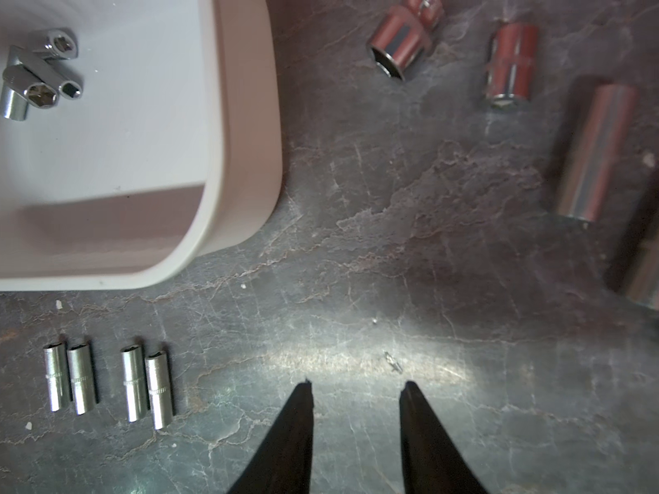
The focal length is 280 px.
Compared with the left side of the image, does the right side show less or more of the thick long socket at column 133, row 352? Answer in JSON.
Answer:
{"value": "less"}
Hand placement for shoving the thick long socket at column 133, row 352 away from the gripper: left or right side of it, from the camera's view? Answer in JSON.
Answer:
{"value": "right"}
